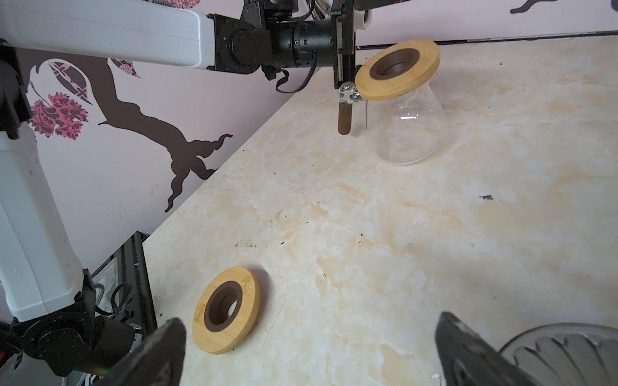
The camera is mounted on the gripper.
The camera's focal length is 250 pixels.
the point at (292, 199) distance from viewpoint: 43.8cm
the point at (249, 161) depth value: 58.8cm
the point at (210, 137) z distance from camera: 67.4cm
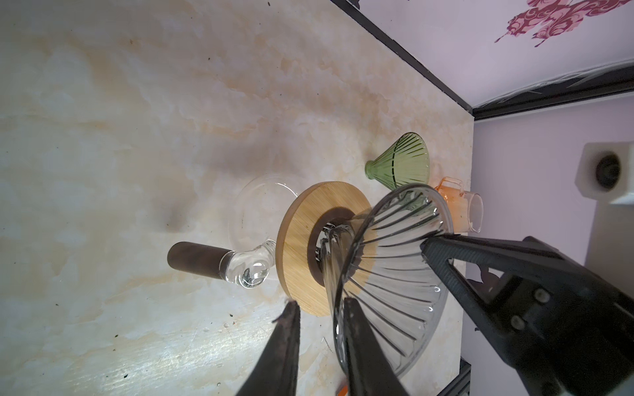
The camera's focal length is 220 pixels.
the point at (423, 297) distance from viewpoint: 16.0cm
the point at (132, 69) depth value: 19.3cm
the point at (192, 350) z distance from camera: 22.5cm
